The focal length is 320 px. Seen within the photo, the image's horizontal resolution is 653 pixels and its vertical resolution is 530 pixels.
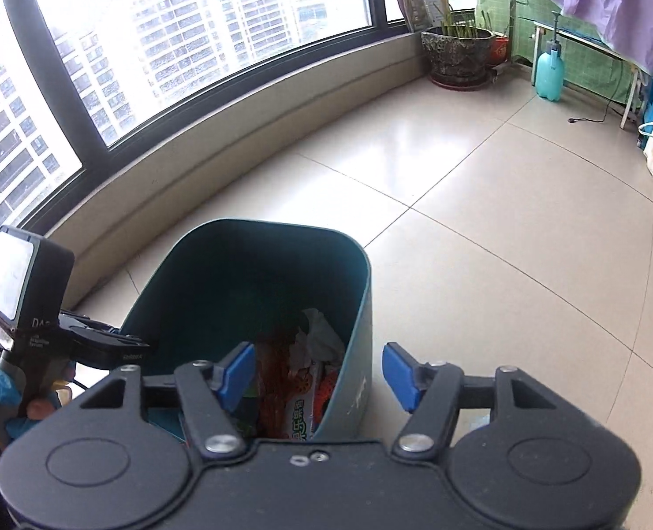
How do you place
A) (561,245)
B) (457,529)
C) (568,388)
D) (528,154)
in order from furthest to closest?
1. (528,154)
2. (561,245)
3. (568,388)
4. (457,529)

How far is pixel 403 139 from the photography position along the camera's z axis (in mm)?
903

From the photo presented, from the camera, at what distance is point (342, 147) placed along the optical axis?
0.912m

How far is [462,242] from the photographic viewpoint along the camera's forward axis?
2.034 ft

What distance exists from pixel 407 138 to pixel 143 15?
33.60 inches

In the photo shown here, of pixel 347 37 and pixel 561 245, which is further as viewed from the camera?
pixel 347 37

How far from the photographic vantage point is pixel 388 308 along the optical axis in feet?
1.820

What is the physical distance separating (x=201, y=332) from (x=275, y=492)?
36.8cm

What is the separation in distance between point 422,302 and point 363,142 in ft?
1.849

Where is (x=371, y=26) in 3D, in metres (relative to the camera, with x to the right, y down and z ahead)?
(0.191, -0.986, 1.081)

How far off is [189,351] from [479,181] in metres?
0.727

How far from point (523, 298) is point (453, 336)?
0.164 m

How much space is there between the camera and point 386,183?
2.549 feet

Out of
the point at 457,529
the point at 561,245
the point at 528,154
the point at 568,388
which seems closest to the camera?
the point at 457,529

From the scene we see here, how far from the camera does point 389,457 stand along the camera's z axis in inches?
2.10

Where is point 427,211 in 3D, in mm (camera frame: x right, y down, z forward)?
(221, -118, 687)

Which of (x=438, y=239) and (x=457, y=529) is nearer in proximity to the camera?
(x=457, y=529)

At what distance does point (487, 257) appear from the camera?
58.9 centimetres

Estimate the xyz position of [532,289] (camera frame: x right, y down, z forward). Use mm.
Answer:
(389, 45, 529)

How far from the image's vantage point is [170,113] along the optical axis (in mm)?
763

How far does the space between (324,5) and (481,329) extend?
1179 millimetres

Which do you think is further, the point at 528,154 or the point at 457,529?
the point at 528,154

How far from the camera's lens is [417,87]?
3.843 feet
